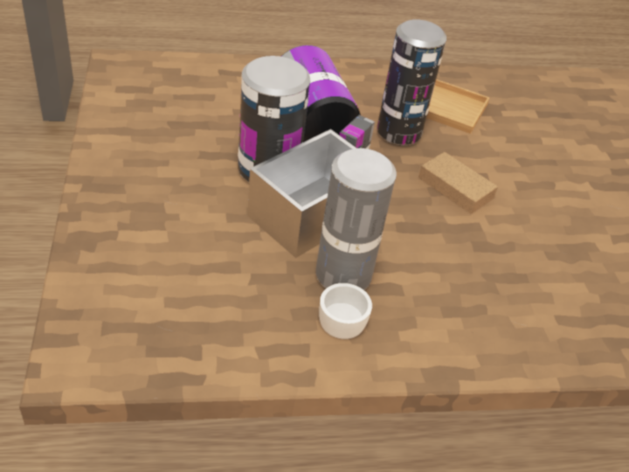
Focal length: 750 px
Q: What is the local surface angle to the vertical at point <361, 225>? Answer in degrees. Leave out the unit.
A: 0
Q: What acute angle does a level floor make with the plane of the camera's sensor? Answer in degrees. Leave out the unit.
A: 46
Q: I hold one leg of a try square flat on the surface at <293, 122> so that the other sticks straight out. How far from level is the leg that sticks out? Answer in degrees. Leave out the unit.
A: 0
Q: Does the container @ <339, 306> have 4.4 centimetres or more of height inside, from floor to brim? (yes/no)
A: No.
